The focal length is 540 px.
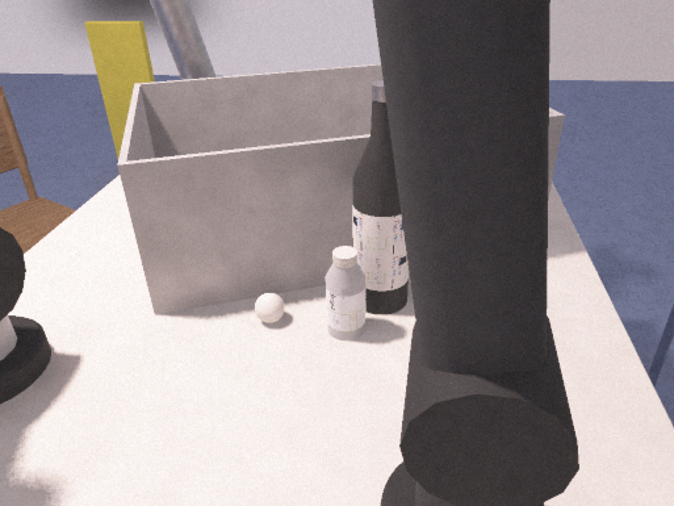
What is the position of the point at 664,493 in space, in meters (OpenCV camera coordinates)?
(0.303, 0.223, 0.500)

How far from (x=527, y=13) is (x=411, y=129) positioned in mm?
70

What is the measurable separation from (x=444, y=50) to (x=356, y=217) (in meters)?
0.454

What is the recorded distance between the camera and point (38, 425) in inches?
23.32

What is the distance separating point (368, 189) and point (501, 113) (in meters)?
0.405

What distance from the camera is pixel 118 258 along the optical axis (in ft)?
2.905

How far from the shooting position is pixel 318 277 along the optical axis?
794mm

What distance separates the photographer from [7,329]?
2.087 ft

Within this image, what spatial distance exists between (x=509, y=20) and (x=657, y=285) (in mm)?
2302

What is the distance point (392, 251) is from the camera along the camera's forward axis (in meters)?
0.689

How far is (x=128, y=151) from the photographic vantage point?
0.677 m

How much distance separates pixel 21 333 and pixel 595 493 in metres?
0.661

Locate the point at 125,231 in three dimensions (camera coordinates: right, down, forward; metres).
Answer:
(-0.371, -0.037, 0.961)

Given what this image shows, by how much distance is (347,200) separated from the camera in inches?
29.22

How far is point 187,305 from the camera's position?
2.492ft

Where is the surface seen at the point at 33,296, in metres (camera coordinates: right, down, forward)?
(-0.442, 0.063, 0.800)

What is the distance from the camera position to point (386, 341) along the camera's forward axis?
2.277 ft

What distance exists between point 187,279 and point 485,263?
21.10 inches
